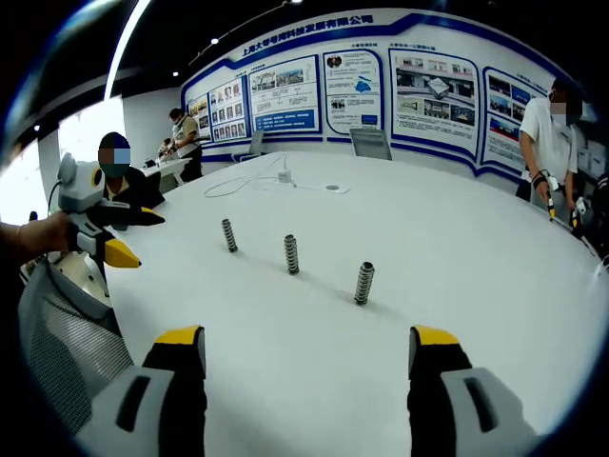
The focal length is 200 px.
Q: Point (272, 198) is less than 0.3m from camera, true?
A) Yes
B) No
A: B
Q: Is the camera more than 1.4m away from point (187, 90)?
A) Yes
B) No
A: A
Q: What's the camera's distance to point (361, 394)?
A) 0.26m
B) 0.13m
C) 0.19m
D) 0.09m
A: B
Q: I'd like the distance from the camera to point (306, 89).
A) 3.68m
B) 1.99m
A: B
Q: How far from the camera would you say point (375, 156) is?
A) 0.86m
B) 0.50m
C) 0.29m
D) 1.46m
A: D
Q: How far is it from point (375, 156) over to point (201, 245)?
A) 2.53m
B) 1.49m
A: B
